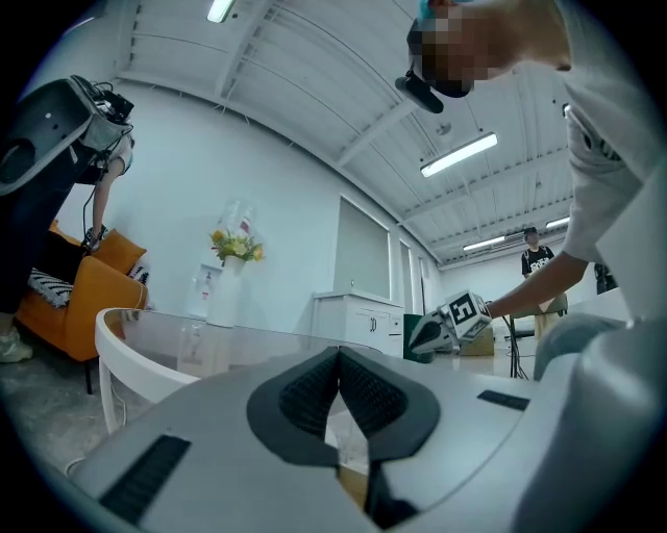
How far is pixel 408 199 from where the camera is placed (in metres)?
2.896

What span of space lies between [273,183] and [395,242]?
260.4 cm

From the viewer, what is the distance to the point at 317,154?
6.484ft

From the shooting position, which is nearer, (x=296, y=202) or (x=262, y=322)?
(x=262, y=322)

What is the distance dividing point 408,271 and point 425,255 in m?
1.383

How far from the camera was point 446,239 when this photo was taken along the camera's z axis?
155.51 inches

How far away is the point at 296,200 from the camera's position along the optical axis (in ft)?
5.685

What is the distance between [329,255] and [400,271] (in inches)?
70.49

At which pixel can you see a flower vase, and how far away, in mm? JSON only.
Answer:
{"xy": [235, 250], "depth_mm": 486}

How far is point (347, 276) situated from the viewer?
2095mm

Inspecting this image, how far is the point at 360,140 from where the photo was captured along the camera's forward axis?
1.790 meters

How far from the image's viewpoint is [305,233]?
67.50 inches

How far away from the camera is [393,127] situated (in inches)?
64.96

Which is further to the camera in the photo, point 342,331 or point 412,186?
point 412,186

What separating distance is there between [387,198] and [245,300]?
3004mm

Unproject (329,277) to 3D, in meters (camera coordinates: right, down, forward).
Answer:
(-0.082, 0.104, 1.797)

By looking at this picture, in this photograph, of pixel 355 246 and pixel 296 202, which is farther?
pixel 355 246

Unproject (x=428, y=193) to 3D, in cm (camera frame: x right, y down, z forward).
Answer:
(178.6, -147.1, 265.9)
